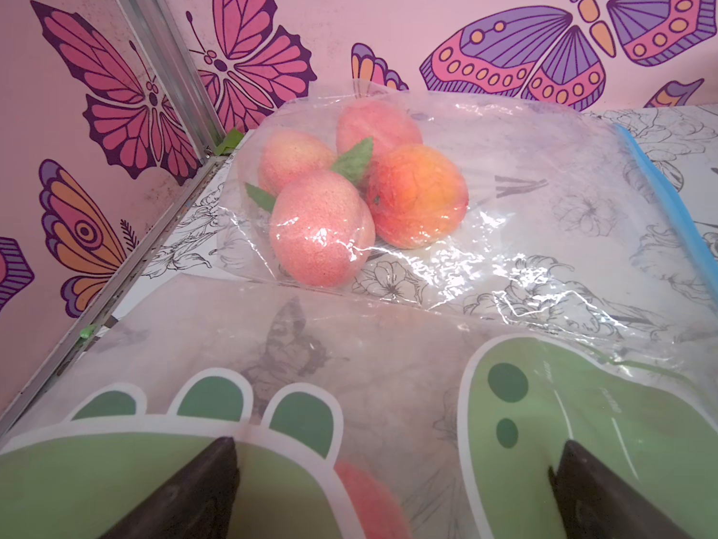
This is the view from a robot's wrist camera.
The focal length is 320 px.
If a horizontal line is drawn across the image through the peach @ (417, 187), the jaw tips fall below it.
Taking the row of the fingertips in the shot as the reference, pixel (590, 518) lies below it.
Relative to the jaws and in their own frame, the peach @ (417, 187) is 1.3 cm right, 4.1 cm up and 14.8 cm forward.
